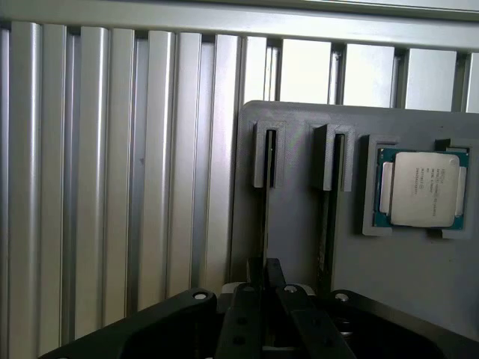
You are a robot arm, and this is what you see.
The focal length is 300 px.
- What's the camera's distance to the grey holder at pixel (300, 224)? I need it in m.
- 0.177m.
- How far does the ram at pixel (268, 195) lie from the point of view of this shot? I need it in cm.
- 15.5cm.
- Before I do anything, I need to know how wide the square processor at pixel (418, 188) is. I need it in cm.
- 5.1cm.
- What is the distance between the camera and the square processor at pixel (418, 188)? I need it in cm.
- 16.4cm.
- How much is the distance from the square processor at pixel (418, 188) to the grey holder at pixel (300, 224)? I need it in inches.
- 2.7in.
